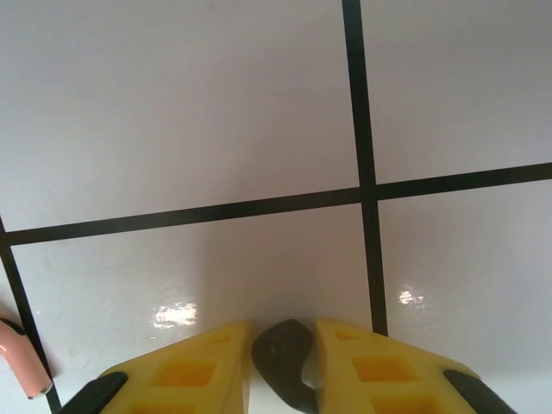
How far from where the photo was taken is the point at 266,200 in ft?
0.28

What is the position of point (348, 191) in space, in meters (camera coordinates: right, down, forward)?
(0.018, -0.005, 0.084)

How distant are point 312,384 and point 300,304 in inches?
0.92

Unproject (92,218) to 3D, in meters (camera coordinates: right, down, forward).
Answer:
(-0.049, 0.002, 0.090)

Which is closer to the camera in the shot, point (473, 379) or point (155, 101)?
point (473, 379)

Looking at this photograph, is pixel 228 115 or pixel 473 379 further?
pixel 228 115

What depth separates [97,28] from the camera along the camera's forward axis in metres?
0.08

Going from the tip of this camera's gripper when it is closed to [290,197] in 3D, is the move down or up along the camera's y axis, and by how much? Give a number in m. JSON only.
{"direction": "up", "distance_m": 0.038}

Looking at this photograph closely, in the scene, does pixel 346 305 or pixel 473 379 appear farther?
pixel 346 305

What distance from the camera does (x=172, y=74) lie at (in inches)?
3.17

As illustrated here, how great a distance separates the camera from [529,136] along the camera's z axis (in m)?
0.08

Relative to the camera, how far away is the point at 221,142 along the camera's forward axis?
0.08m

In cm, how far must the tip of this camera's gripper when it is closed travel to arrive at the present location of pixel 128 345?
4.5

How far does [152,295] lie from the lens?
9.4 centimetres

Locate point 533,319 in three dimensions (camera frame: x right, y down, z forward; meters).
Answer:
(0.067, 0.028, 0.088)

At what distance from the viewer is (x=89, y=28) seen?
0.261ft

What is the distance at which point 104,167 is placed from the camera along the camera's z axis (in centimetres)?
8.7

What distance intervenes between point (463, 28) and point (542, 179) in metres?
0.04

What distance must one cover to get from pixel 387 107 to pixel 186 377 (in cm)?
7.5

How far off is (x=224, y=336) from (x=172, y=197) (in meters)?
0.04

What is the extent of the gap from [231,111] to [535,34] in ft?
0.23

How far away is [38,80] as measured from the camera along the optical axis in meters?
0.08

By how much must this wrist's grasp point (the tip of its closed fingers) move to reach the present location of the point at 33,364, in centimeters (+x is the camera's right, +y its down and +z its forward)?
(-7.1, 1.0, 0.3)

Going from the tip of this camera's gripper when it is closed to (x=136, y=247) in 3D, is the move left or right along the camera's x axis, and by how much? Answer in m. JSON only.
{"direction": "left", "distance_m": 0.039}
